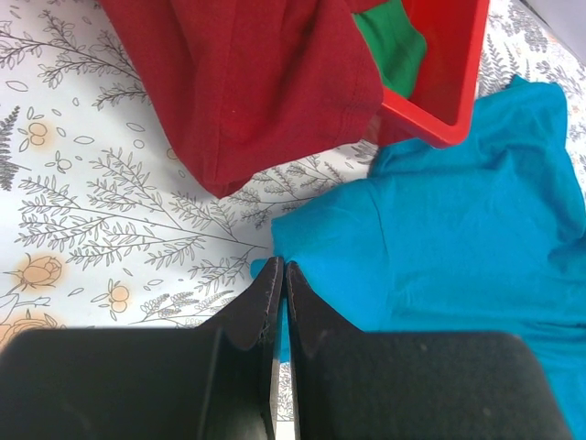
viewer distance to the spot at 175,172 (m):
0.24
depth to the spot at 414,378 (m):
0.03
the spot at 33,190 camera distance (m):
0.21
distance from camera to the spot at 549,28 (m):
0.47
distance camera to the spot at 428,31 (m):
0.31
